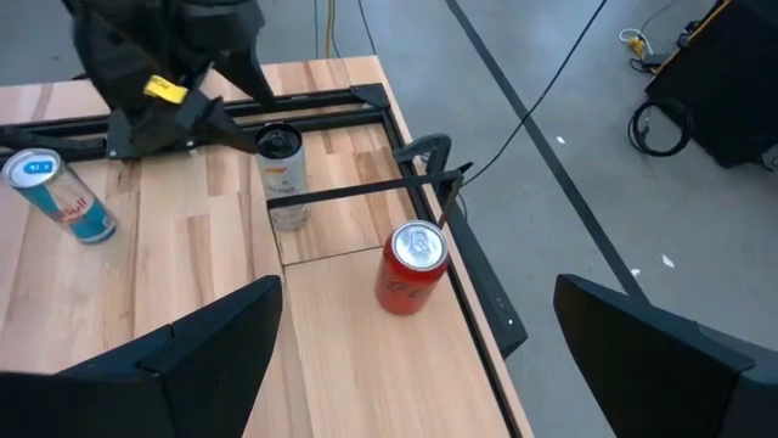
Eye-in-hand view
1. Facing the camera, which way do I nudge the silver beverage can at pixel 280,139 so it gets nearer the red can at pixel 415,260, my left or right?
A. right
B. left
B.
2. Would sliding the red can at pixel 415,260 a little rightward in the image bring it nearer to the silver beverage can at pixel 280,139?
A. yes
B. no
B.
